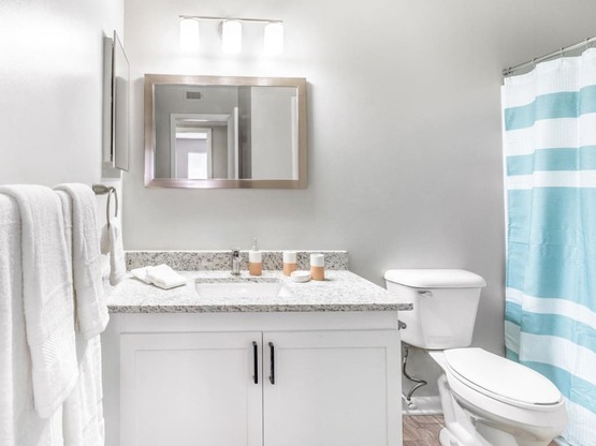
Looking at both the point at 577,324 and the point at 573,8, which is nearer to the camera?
the point at 577,324

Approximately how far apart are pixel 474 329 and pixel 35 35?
2.20 meters

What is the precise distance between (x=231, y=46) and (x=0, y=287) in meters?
1.66

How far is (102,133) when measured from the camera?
1.50 m

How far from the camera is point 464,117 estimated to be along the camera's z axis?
2.04 metres

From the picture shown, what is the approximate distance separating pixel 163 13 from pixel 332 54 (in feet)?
2.87

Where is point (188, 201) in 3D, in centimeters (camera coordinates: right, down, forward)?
(-56, -11, 190)

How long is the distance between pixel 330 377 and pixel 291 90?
1379mm

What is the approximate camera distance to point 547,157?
5.75ft

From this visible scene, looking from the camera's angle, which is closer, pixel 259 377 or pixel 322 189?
pixel 259 377

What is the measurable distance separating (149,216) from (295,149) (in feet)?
2.67

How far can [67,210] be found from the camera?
0.77 meters

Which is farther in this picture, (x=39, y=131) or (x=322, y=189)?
(x=322, y=189)

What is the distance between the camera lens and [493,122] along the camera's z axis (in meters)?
2.05

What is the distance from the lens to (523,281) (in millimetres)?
1925

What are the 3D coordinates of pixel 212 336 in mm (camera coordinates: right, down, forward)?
(-298, 392, 1297)

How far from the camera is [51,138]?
103 cm

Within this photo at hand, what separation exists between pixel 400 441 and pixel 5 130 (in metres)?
1.47

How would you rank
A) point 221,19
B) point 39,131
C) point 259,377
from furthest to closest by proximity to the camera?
1. point 221,19
2. point 259,377
3. point 39,131

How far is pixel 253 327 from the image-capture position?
4.30 feet

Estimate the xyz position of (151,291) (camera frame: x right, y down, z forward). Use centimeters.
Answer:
(-57, 27, 147)

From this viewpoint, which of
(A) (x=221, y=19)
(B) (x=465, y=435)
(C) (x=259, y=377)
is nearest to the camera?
(C) (x=259, y=377)

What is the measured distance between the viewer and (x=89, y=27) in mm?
1336
